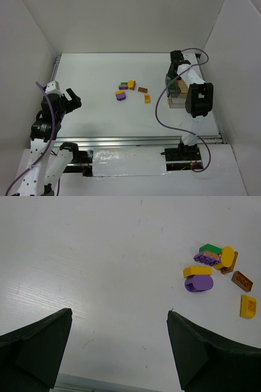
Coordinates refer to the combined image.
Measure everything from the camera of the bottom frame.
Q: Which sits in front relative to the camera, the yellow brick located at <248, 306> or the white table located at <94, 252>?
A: the white table
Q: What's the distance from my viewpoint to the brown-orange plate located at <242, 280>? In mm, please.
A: 502 millimetres
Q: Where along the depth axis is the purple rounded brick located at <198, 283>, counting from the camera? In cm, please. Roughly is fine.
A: 42 centimetres
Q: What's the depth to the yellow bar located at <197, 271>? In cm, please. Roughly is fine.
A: 43 centimetres
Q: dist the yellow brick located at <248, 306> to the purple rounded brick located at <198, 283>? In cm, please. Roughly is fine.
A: 18 centimetres
